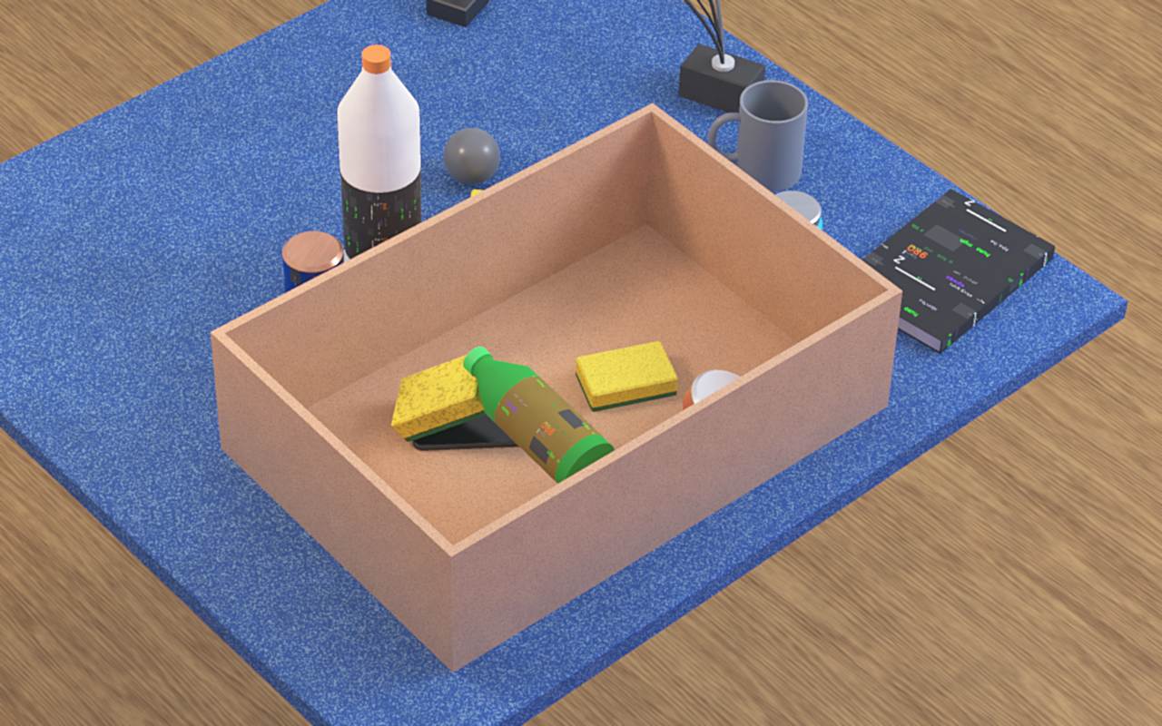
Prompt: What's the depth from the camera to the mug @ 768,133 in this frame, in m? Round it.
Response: Around 3.4 metres.

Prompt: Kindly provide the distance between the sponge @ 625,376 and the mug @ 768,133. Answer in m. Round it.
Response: Around 0.4 metres.

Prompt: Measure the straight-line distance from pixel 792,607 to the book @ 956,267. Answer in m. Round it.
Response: Around 1.0 metres.

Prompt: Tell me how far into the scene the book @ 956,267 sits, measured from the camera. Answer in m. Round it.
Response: Around 3.4 metres.

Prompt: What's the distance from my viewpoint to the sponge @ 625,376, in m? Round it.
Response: Around 3.2 metres.

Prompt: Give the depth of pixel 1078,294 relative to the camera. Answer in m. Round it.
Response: Around 3.4 metres.

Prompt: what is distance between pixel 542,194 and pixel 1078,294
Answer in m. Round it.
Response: Around 0.6 metres.

